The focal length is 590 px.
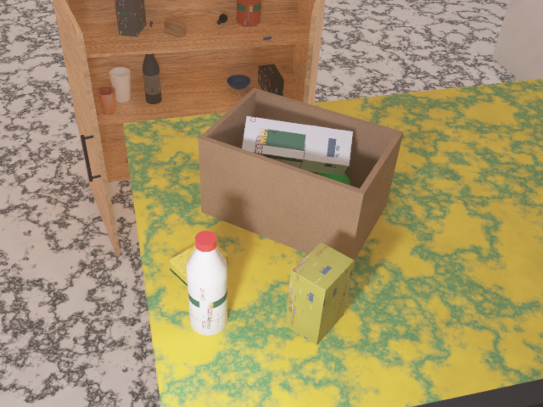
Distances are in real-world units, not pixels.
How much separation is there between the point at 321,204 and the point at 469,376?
0.338 meters

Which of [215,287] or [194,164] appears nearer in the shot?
[215,287]

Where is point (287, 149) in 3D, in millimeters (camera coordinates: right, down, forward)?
(28, -95, 1043)

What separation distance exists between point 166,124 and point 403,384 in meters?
0.784

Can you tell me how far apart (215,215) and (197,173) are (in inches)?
5.58

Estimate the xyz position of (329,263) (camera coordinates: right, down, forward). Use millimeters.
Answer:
(84, 86, 854)

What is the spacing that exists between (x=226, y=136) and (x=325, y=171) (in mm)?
194

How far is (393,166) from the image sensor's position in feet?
3.518

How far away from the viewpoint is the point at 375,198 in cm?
101.7

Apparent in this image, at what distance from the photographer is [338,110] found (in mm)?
1415

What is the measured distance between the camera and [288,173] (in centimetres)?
95.4

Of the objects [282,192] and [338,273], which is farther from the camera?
[282,192]

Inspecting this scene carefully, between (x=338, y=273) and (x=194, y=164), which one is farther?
(x=194, y=164)

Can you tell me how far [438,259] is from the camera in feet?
3.446

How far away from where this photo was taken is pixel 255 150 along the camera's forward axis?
1039 millimetres

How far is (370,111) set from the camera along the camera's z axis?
141.8 centimetres

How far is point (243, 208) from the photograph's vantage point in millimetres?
1052
